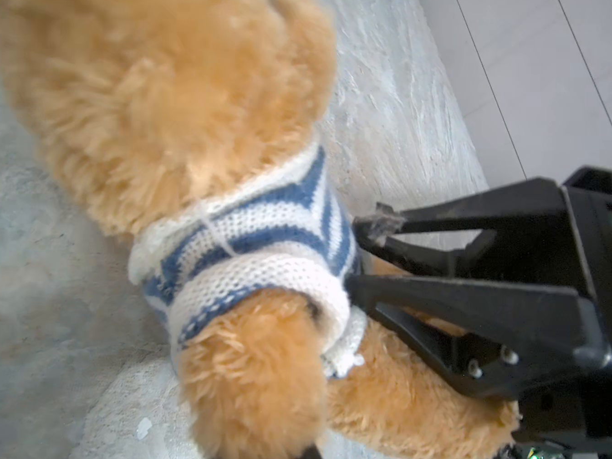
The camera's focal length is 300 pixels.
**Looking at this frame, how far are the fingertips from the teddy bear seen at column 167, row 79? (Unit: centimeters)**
~9.6 centimeters

